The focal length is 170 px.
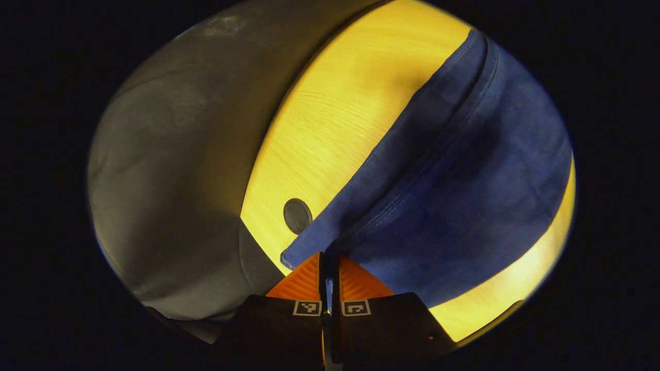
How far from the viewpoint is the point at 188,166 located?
0.125m

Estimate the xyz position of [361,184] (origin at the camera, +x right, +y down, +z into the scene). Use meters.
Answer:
(0.025, -0.004, 0.129)

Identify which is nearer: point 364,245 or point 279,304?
point 279,304

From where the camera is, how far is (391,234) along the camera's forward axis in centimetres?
12.2

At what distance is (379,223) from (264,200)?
15.0cm

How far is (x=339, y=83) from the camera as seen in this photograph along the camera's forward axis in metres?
0.126

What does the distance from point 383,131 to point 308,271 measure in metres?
0.132

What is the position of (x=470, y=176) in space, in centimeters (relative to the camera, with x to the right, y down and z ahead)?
(10.1, -1.0, 8.6)

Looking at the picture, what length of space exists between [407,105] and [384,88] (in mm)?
27

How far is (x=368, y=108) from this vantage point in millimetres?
118

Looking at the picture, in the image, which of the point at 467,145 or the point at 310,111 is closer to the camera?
the point at 467,145

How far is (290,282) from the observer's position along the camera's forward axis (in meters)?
0.088

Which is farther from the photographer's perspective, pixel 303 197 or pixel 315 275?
pixel 303 197

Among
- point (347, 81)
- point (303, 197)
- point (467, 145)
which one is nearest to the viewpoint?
point (467, 145)

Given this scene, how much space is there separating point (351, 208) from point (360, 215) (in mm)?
10

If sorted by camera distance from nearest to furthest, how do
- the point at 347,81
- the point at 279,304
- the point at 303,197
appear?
the point at 279,304
the point at 347,81
the point at 303,197

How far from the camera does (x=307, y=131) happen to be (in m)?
0.152

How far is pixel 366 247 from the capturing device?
133 millimetres

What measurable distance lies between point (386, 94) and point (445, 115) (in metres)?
0.051

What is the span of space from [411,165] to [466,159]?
0.045 meters

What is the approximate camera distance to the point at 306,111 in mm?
149

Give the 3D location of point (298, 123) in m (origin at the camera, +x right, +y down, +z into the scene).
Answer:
(-0.032, -0.076, 0.156)

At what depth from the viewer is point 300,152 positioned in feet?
0.526
